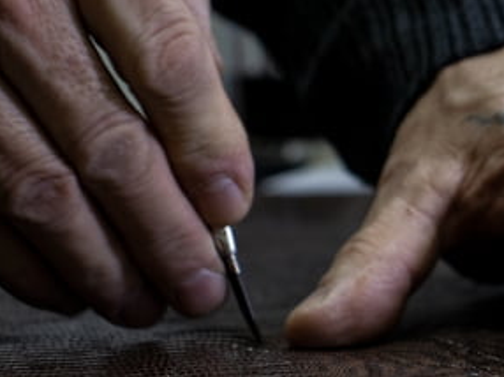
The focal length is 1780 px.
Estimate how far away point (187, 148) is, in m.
0.440
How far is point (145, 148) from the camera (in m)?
0.436
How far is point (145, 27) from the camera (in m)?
0.426
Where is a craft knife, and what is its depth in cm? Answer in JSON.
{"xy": [237, 277], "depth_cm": 45.8}
